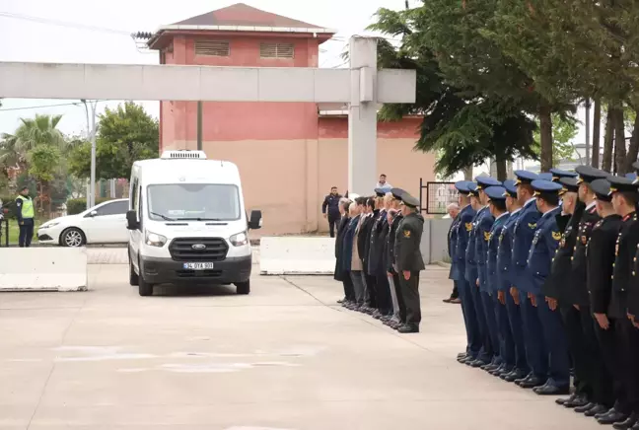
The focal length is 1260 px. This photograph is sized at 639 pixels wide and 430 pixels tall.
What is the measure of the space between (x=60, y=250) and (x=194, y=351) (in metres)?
9.99

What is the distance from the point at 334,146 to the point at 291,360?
3509 centimetres

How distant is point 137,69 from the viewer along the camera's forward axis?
29.8 metres

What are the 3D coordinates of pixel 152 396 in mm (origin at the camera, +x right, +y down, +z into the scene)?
(-1443, 1570, 10906)

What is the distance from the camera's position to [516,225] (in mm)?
11414

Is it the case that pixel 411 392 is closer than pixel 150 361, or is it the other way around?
pixel 411 392

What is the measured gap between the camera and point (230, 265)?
2220 centimetres

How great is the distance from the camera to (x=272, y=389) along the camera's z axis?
447 inches

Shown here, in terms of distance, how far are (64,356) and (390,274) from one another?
4851 millimetres

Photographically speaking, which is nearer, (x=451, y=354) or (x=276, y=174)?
(x=451, y=354)

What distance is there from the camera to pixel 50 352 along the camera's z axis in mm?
14273

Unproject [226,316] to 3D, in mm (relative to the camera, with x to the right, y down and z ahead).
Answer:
(-1387, 1505, 18812)

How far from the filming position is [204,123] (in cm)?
4872

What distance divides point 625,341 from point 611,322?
25 cm

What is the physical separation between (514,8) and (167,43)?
30237 millimetres

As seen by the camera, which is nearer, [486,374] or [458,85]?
[486,374]

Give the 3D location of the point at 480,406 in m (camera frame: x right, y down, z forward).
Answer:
(1.32, 1.57, 10.33)

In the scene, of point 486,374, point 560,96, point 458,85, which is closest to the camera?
point 486,374

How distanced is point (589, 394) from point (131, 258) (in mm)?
15704

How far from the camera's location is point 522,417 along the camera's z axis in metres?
9.80

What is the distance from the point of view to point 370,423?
31.3ft

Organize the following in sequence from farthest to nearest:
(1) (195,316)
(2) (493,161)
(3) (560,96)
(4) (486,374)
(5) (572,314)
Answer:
(2) (493,161) > (3) (560,96) > (1) (195,316) > (4) (486,374) > (5) (572,314)

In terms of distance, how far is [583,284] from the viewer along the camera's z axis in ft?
32.5
